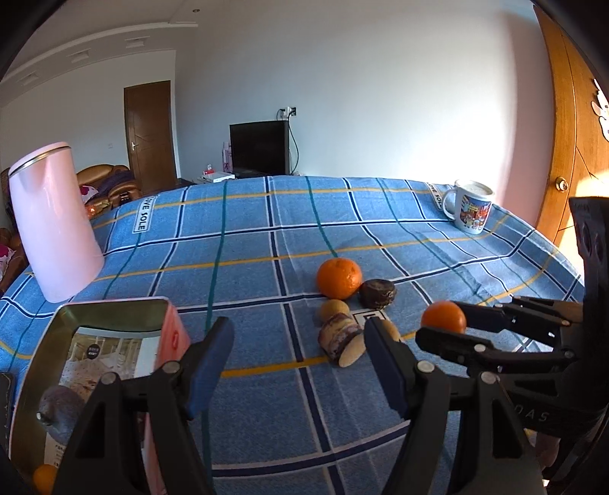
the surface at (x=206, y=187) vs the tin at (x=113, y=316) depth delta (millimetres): 228
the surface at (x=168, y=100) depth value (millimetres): 2925
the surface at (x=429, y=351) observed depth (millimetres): 123
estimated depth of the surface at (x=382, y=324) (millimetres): 102
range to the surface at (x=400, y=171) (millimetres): 1152
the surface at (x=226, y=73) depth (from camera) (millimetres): 1807
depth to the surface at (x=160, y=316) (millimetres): 174
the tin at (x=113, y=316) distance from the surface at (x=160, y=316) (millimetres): 53
